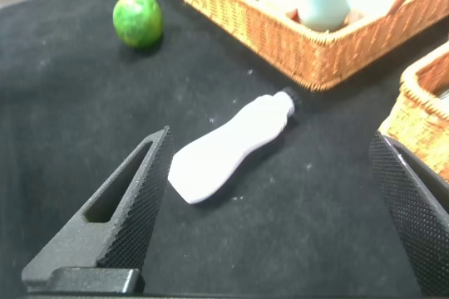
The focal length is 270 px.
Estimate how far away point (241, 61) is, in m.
0.363
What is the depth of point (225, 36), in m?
0.403
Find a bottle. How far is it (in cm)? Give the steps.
Pixel: (228, 149)
Opposite edges: (175, 188), (292, 100)
Apparent size = sqrt((292 - 175)^2 + (188 - 100)^2) = 146 px
True size: about 14.1 cm
Distance from the camera = focal length * true size / apparent size = 270 * 14.1 / 146 = 26.1 cm
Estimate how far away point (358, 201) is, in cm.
23.1
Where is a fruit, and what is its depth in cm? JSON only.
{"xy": [136, 20], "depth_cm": 36.0}
